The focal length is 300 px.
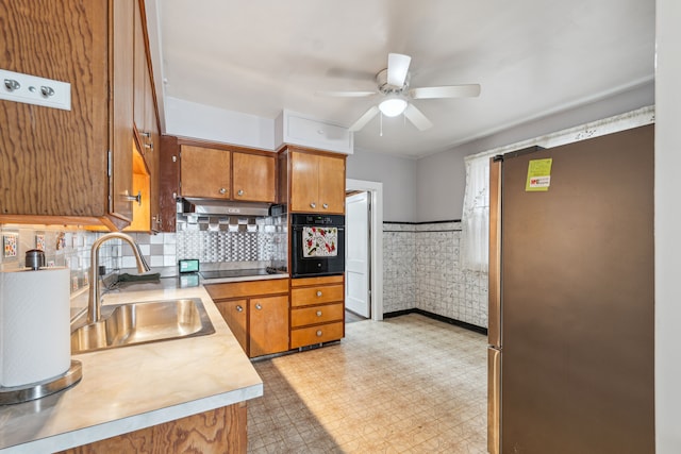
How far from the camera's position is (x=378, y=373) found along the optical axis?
8.59 feet

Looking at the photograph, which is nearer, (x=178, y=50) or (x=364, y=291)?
(x=178, y=50)

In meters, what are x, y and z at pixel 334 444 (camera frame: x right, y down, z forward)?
(-0.03, 1.27, 1.74)

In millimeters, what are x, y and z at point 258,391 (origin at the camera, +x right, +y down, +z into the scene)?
(-216, 432, 779)

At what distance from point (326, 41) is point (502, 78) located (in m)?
1.44

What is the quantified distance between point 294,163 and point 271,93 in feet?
2.27

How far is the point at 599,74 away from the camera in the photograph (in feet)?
7.52

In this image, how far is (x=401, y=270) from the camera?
4.45 m

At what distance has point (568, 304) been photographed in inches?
47.8

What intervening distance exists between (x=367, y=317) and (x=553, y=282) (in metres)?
3.28

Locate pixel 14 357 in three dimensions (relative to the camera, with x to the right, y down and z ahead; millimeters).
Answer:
(-707, 284, 644)

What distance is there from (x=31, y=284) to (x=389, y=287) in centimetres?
402

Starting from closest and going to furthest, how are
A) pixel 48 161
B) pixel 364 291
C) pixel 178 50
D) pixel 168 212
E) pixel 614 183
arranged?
1. pixel 48 161
2. pixel 614 183
3. pixel 178 50
4. pixel 168 212
5. pixel 364 291

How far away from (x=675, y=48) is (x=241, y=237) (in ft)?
11.1

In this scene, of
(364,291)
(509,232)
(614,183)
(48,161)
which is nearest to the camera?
(48,161)

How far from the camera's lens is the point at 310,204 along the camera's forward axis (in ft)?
10.3

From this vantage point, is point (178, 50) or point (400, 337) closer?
point (178, 50)

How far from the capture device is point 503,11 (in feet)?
5.44

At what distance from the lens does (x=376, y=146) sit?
4.08m

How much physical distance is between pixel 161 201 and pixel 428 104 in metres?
2.61

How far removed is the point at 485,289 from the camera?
3516 mm

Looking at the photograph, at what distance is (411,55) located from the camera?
206 cm

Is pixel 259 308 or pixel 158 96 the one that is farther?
pixel 259 308
